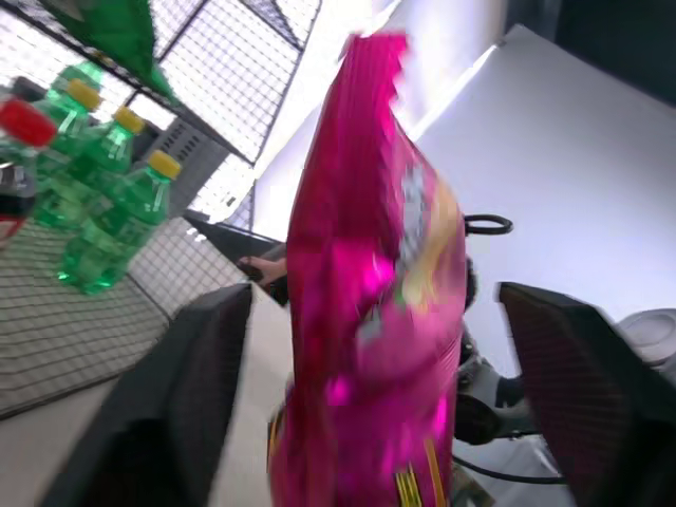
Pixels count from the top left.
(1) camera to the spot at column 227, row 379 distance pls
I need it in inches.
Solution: about 3.3 inches
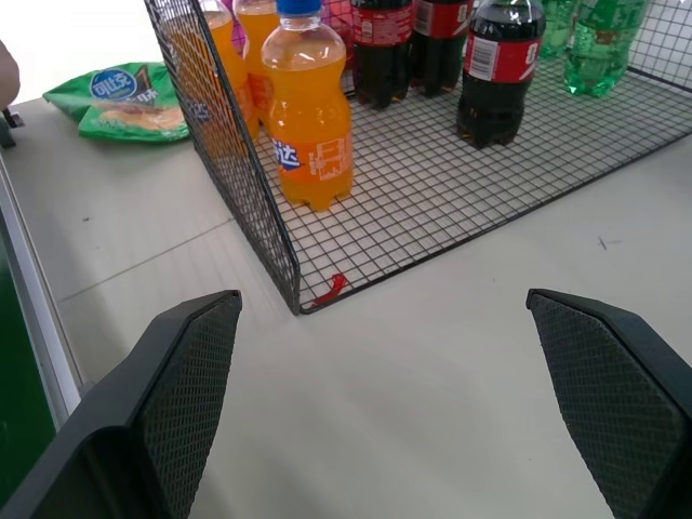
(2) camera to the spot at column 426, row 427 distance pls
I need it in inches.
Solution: about 8.9 inches
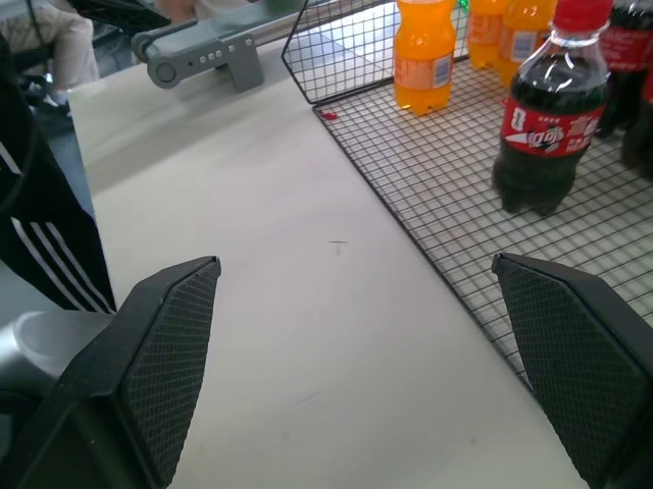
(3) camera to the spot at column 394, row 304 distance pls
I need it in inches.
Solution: about 11.6 inches
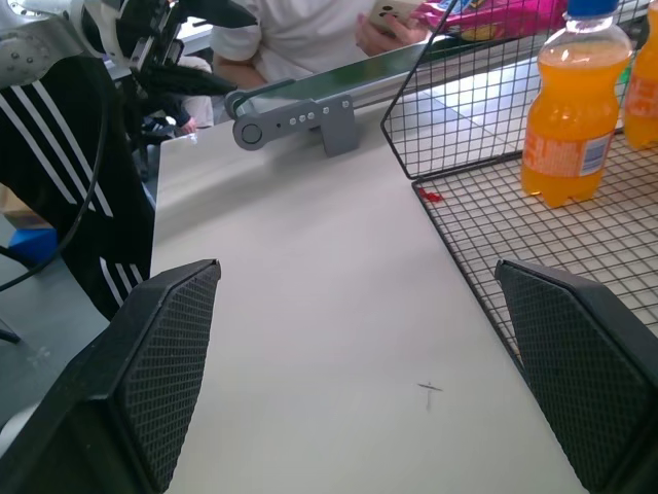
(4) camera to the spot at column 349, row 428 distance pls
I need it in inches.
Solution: about 9.4 inches
